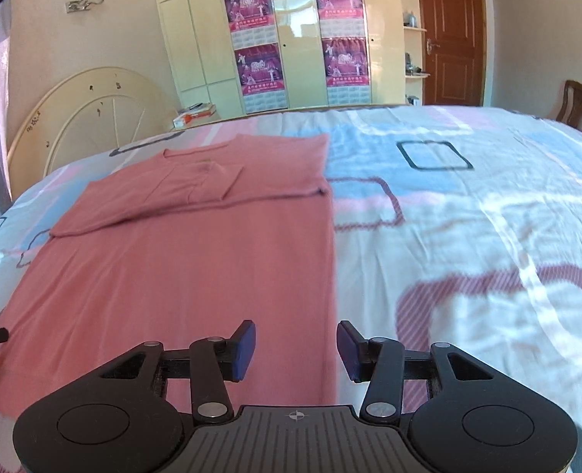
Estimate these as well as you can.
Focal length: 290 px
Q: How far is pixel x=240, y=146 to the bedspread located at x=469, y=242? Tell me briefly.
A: roughly 17.0 inches
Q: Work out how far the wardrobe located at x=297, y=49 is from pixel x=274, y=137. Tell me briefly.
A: Approximately 88.2 inches.
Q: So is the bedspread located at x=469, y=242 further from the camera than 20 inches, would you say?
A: no
